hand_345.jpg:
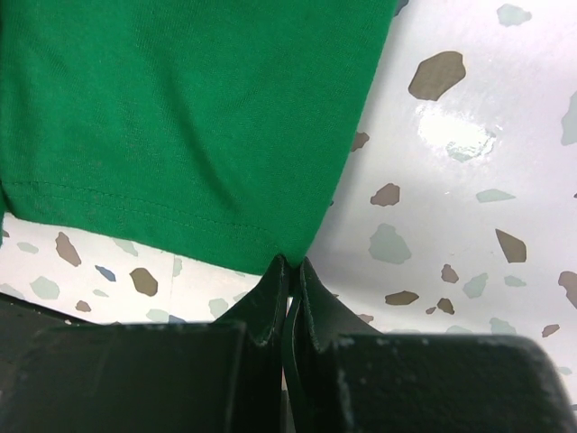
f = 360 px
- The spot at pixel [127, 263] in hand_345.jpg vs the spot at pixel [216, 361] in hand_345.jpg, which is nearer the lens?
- the spot at pixel [216, 361] in hand_345.jpg
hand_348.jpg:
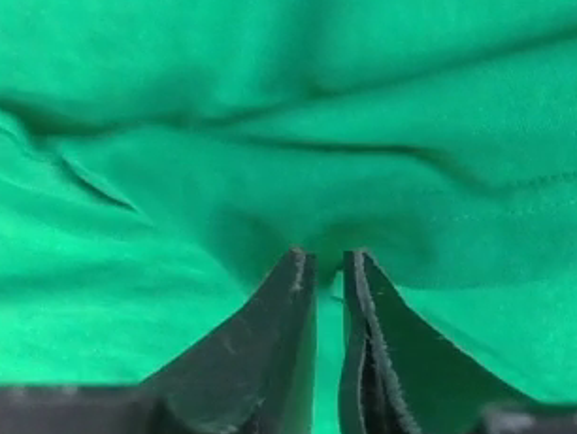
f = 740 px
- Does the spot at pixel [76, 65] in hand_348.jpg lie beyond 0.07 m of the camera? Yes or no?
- yes
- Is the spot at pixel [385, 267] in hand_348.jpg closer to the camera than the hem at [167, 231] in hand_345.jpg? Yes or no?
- no
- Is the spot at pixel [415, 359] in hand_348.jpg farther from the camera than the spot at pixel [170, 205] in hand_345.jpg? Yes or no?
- no
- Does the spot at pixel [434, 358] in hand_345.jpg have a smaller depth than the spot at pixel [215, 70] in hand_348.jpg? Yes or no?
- yes
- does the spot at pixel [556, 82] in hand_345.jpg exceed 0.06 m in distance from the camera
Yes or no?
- yes
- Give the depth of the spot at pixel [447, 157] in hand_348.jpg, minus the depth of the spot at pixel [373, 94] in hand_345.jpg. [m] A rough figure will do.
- 0.05 m
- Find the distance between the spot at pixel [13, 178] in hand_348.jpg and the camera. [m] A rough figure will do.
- ~0.18 m
